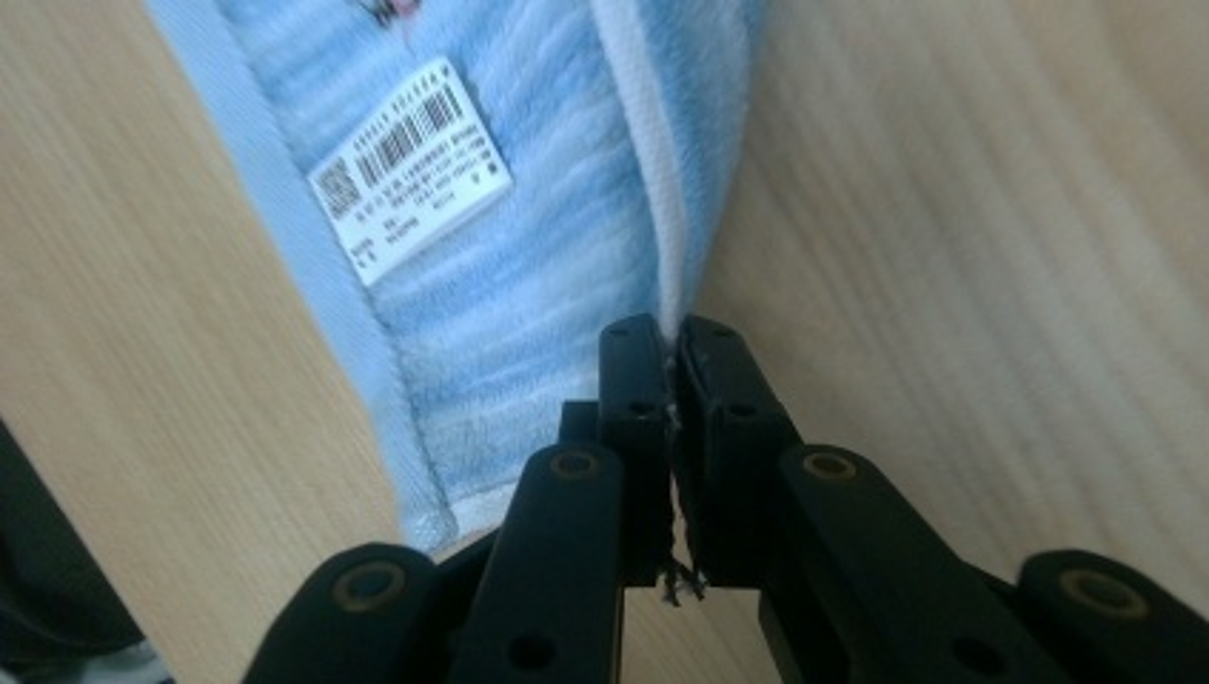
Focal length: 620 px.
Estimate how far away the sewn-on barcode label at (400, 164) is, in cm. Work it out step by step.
Real size ≈ 3.0 cm
Opposite edges: (368, 118), (448, 232)
Size in the image = √((448 - 368)² + (232 - 118)²) = 139 px
Depth = focal length · real size / size in the image = 620 · 3.0 / 139 = 13.4 cm
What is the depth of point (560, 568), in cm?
5.7
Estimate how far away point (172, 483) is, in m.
0.142
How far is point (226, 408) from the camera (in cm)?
14.0
